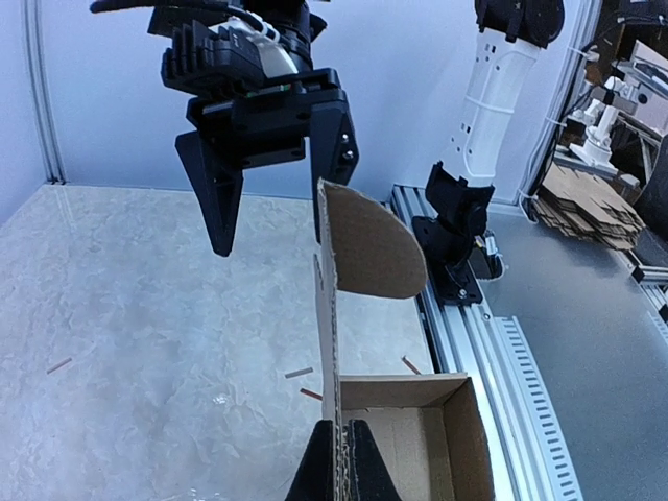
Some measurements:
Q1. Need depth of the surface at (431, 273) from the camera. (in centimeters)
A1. 51.7

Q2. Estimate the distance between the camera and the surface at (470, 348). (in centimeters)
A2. 42.8

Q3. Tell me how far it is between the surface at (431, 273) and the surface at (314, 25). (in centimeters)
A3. 36.6

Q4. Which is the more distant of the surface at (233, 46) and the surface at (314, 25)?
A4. surface at (314, 25)

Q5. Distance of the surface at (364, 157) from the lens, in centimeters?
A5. 68.1

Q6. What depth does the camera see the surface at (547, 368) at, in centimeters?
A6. 40.9

